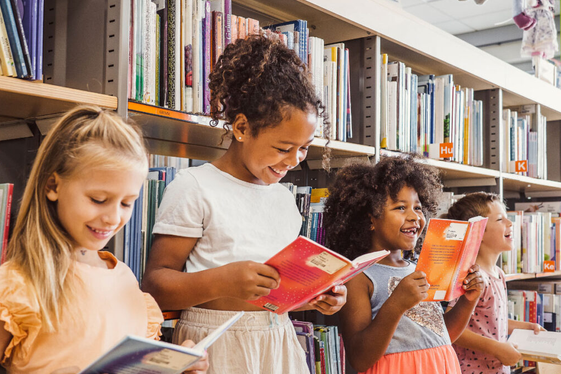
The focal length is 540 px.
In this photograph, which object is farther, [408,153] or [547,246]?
[547,246]

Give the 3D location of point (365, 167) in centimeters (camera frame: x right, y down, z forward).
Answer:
(27, -6, 170)

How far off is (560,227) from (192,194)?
8.67ft

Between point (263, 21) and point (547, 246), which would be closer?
point (263, 21)

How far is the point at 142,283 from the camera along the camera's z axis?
3.71ft

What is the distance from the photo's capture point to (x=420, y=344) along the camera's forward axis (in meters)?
1.50

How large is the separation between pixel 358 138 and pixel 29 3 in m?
1.13

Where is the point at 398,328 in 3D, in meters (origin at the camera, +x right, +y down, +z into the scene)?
(0.33, 0.40, 1.51)

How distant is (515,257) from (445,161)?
84 centimetres

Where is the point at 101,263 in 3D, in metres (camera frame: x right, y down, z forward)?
(-0.33, 0.14, 0.98)

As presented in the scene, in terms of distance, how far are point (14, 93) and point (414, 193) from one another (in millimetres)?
1116

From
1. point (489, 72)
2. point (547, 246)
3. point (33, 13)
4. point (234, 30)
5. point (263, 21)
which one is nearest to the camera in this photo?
point (33, 13)

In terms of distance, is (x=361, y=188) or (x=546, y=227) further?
(x=546, y=227)

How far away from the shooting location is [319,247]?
0.92 meters

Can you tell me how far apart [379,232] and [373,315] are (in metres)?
0.25

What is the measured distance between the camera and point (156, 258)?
3.64 ft

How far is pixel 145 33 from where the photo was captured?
4.00ft

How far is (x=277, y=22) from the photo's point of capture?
186 cm

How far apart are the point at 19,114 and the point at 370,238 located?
3.35ft

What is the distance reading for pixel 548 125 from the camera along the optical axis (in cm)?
335

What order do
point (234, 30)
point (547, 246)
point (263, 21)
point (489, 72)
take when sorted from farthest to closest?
point (547, 246) → point (489, 72) → point (263, 21) → point (234, 30)

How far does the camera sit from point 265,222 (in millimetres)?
1257

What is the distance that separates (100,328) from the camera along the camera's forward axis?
900 mm
